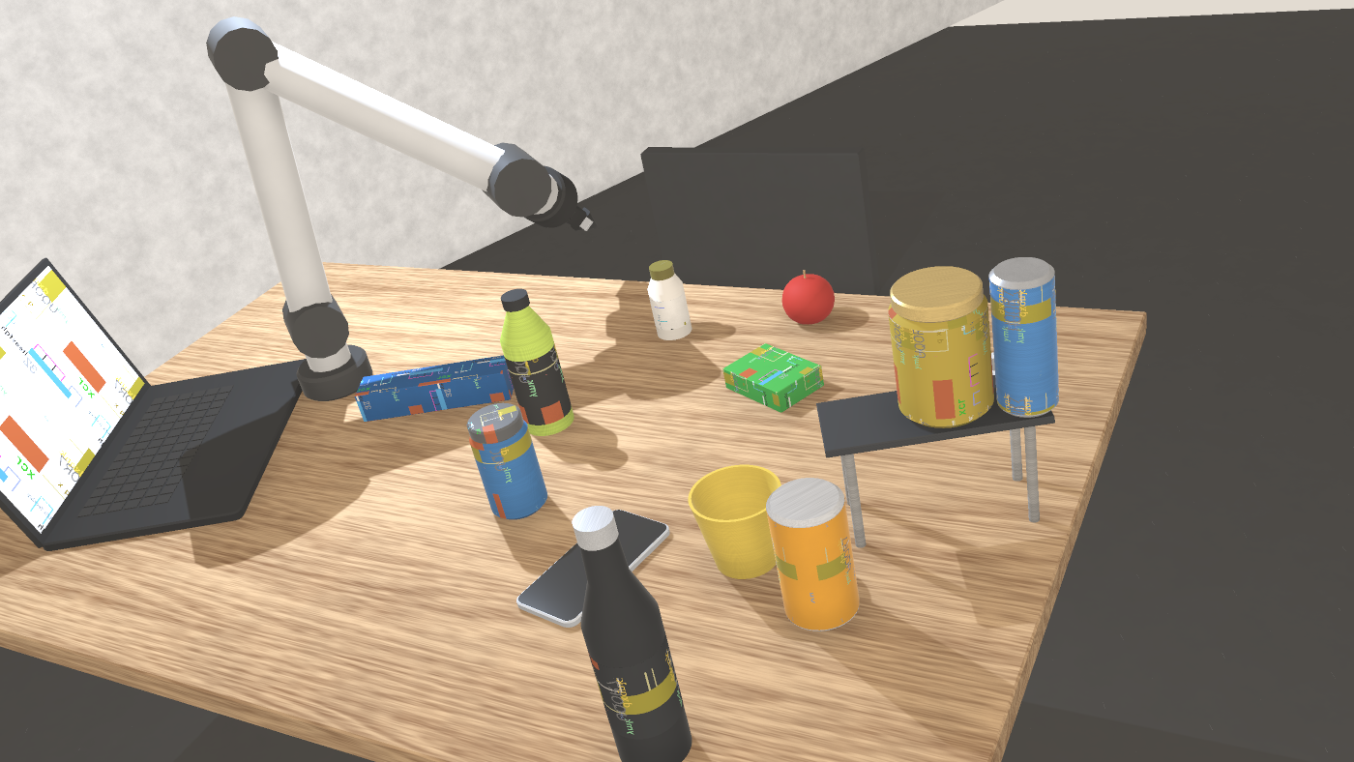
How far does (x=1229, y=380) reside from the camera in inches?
112.71

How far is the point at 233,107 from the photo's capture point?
144.0cm

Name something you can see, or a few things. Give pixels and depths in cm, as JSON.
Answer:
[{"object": "laptop", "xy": [121, 428], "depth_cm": 161.8}, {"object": "can", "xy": [1024, 336], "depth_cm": 104.0}]

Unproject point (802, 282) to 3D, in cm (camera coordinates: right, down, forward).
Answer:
(15.2, -11.9, 151.1)

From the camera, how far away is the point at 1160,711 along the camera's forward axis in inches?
82.52

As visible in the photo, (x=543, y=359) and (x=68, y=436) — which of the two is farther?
(x=68, y=436)

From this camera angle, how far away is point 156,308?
12.158 ft

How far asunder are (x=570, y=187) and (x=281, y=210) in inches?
13.72

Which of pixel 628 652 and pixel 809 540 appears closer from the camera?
pixel 628 652

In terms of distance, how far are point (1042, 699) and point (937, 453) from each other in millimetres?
1087

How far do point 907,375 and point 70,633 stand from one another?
886 mm

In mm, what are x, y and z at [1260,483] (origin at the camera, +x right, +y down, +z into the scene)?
(1193, 209, 2541)

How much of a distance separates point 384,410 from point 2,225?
241.0cm

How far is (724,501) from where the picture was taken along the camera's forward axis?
3.881 feet

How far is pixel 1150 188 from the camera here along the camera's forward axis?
378.2 cm

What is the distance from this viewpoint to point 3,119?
3.304 metres

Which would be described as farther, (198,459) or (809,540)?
(198,459)

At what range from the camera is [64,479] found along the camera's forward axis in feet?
4.865
